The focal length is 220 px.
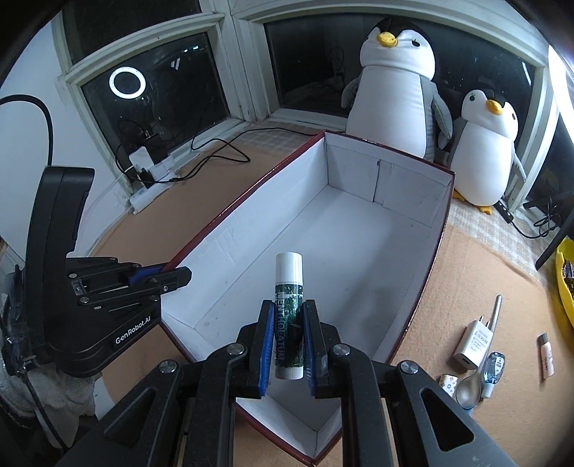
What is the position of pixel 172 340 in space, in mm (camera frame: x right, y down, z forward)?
(-86, 68, 139)

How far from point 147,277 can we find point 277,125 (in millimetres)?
544

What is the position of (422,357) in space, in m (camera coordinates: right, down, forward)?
(0.144, 0.116, 0.186)

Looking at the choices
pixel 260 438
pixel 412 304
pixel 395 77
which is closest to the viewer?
pixel 412 304

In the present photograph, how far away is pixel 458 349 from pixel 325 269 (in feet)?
0.625

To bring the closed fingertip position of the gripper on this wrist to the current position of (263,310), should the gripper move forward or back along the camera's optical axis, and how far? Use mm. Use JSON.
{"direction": "back", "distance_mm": 22}

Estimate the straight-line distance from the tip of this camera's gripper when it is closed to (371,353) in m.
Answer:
0.133

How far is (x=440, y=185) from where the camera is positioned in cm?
22.2

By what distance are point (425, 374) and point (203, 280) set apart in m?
0.217

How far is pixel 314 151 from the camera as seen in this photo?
28.1 cm

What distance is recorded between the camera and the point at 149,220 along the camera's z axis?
38.5 cm

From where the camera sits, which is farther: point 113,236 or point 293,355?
point 113,236

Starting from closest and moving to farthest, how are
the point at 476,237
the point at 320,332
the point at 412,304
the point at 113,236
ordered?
the point at 320,332 < the point at 412,304 < the point at 476,237 < the point at 113,236

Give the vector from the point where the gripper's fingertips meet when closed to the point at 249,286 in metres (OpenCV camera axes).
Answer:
(-0.048, 0.009, 0.138)

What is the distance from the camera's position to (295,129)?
0.514m

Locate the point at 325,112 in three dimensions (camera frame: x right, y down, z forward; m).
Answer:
(0.101, -0.366, 0.504)

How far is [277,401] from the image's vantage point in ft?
0.609

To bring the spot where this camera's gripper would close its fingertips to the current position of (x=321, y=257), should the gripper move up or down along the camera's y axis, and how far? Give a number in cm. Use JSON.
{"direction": "up", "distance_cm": 2.7}

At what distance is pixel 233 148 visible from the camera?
49.3 centimetres

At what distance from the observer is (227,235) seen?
22.5cm

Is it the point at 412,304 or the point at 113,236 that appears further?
the point at 113,236

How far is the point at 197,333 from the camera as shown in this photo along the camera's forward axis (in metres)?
0.229

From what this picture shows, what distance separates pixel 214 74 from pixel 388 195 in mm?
577

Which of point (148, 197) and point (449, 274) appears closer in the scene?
point (449, 274)

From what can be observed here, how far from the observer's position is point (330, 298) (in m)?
0.245

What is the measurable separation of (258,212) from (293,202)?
0.070 meters

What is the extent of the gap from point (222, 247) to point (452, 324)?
11.01 inches
